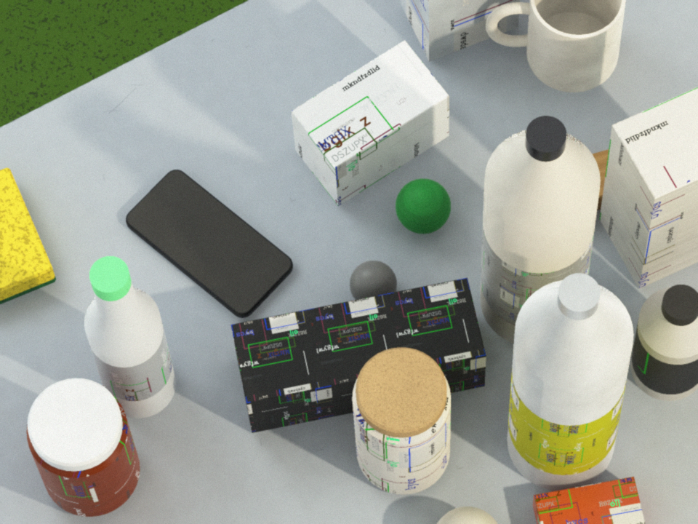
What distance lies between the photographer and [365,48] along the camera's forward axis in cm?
236.2

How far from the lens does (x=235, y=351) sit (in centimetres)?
220.2

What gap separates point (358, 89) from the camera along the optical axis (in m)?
2.260

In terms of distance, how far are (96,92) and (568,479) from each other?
544 mm

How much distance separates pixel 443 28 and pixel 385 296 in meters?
0.262

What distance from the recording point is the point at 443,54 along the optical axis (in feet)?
7.721

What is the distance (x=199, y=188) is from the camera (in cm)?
230.3

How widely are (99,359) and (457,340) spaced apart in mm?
288

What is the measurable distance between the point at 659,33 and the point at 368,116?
28.8 cm

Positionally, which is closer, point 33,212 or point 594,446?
point 594,446

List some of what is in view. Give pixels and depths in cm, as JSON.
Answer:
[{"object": "jar", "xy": [402, 421], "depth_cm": 206.6}]

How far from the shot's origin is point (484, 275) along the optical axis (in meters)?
2.182

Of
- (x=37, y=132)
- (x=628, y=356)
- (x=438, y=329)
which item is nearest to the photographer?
(x=628, y=356)

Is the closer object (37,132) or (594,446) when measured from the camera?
(594,446)

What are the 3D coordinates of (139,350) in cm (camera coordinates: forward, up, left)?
(210.3, -6.9, 16.4)

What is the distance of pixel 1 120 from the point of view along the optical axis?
3.096 m

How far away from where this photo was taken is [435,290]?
219.1cm

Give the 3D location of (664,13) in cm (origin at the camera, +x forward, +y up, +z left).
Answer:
(236.7, 21.8, -27.7)
